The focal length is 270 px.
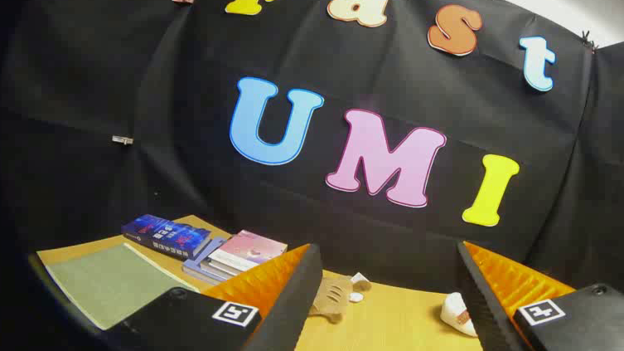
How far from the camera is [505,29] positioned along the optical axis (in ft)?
2.614

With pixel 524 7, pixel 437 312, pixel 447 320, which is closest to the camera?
pixel 447 320

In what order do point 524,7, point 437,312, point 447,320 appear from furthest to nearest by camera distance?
point 524,7 → point 437,312 → point 447,320

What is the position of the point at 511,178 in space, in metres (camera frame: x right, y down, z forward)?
(0.777, 0.042, 0.871)

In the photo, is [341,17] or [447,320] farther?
[341,17]

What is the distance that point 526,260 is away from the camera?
911 millimetres

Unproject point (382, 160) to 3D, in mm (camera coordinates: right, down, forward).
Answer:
(252, -60, 954)

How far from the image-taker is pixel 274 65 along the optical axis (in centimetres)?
101.3

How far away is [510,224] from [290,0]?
1474 millimetres

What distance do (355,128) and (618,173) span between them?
110.2 centimetres

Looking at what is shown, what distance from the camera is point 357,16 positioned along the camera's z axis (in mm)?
926

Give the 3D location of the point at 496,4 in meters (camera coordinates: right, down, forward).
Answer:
(0.795, -0.902, 0.792)

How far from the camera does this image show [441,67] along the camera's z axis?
882mm

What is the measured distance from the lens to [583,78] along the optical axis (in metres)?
0.708

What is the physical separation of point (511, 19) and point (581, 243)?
121.6cm

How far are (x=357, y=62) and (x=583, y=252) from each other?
1297 mm

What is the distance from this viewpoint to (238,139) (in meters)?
1.070

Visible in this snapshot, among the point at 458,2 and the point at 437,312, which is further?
the point at 458,2

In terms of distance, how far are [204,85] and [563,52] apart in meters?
1.695

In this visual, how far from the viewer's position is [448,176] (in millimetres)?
915

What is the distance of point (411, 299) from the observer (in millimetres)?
778

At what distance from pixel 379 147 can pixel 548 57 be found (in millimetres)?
925

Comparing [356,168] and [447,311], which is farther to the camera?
[356,168]
